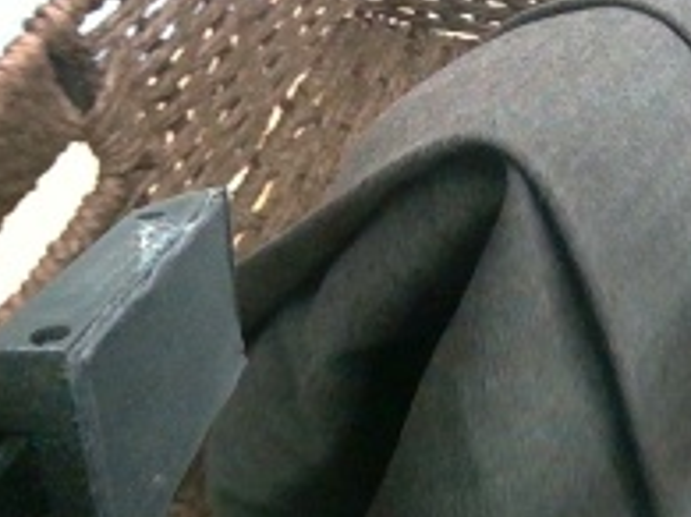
Relative to point (533, 189), how far back does point (295, 352) sit? Round it. around 5 cm
need distance the cloth at (590, 108) to point (313, 175)
Round it. around 19 cm
Is point (288, 249) more remote from the camera than the cloth at (590, 108)? True or false? true
Does point (313, 508) fall at a range of less than 8 cm from the camera? True or false? false
